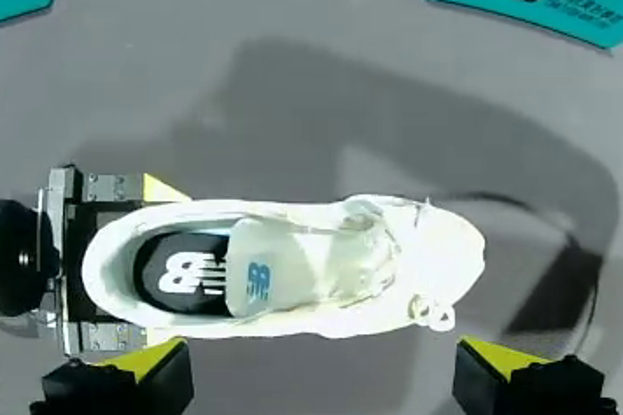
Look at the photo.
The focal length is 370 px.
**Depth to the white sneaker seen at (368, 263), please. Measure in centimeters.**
23.1 cm

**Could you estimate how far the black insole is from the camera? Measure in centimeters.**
24.1 cm

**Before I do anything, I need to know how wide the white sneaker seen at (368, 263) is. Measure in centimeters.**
7.9 cm

